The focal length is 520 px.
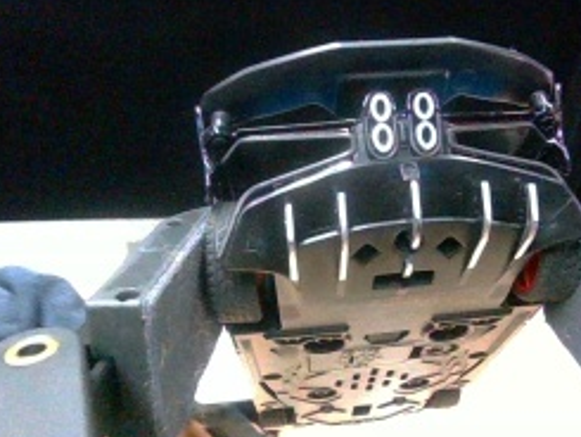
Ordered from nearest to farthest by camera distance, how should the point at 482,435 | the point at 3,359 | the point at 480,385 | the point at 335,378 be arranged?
the point at 3,359 < the point at 335,378 < the point at 482,435 < the point at 480,385

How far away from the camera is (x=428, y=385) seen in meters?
0.142

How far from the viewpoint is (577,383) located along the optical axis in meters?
0.495

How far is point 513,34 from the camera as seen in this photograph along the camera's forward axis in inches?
50.35

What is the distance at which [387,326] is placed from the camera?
3.67 inches

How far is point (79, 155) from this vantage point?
1317 mm

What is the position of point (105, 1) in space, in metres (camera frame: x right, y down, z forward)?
(-0.391, -0.463, 1.134)

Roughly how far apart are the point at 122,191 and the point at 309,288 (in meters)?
1.373

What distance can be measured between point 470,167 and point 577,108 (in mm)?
1548

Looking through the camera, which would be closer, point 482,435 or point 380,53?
point 380,53

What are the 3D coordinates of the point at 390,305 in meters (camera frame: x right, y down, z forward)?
(0.017, 0.015, 0.087)

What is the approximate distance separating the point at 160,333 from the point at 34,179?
1.410 meters

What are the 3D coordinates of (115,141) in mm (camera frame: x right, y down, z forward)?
(-426, -189, 1308)

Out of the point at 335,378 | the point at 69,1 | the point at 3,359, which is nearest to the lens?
the point at 3,359

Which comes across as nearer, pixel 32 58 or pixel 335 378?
pixel 335 378

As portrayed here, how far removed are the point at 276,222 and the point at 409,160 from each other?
21 mm

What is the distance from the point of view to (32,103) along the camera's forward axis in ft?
4.045

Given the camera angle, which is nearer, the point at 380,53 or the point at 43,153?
the point at 380,53

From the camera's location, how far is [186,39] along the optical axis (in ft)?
3.922

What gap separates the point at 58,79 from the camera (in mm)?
1212

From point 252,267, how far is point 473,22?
135.6cm

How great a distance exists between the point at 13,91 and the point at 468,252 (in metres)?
1.341

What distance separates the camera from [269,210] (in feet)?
0.249
